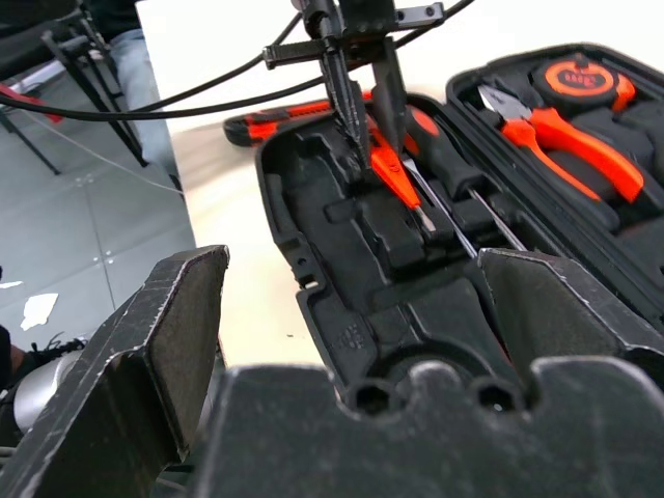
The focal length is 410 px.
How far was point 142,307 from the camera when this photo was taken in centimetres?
6.5

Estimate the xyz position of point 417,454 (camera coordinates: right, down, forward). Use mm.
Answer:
(9, 21, 43)

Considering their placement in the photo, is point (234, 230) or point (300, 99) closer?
point (234, 230)

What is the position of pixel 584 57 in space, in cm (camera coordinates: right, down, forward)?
(19.4, -14.4, 31.0)

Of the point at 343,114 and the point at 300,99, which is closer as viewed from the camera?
the point at 343,114

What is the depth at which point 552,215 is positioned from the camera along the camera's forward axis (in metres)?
0.225

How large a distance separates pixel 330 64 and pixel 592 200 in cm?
16.7

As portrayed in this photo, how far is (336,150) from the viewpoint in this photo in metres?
0.282

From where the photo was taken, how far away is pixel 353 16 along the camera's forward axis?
0.748ft

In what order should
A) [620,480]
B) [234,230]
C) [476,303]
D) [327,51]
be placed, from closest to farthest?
[620,480] → [476,303] → [327,51] → [234,230]

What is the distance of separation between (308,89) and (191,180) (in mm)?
139

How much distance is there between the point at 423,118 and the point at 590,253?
0.136 metres

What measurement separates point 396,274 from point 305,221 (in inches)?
2.92

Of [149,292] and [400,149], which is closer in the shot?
[149,292]

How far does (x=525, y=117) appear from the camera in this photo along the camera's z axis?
0.919 ft

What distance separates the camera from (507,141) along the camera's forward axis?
0.261 m

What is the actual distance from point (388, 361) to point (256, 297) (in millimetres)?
90

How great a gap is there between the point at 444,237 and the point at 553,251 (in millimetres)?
57

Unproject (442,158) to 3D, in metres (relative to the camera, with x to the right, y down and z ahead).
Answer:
(0.073, -0.057, 0.263)

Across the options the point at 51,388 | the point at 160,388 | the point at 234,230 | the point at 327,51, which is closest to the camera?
the point at 160,388

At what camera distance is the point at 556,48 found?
1.052 feet

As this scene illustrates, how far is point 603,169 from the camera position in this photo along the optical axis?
0.817 feet

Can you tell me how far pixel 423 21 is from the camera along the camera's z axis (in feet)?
0.820
